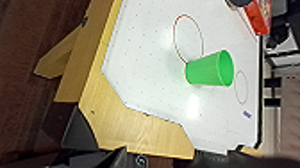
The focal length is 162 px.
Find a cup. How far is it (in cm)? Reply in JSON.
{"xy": [211, 70], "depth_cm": 31.4}
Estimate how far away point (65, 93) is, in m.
0.259
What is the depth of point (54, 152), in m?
0.841
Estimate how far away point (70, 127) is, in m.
0.191
